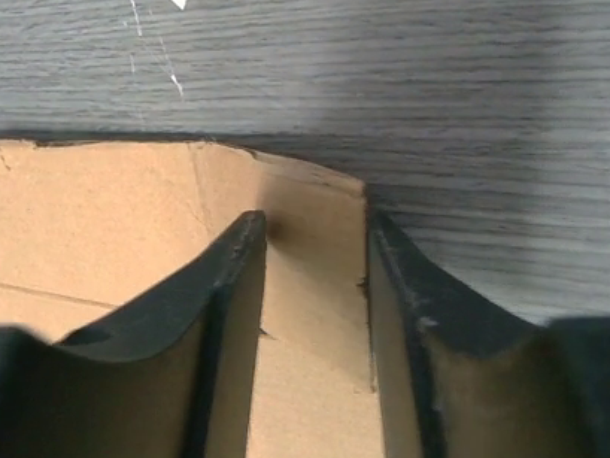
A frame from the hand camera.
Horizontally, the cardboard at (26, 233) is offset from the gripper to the left.
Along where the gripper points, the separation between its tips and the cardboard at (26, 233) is 26 mm.
